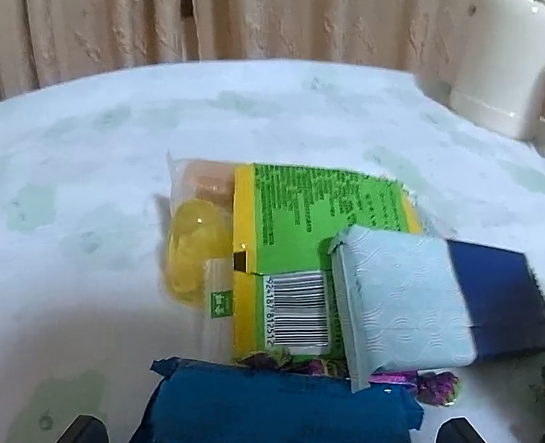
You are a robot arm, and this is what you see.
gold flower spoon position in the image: Gold flower spoon not found.
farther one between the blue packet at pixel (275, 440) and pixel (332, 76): Pixel (332, 76).
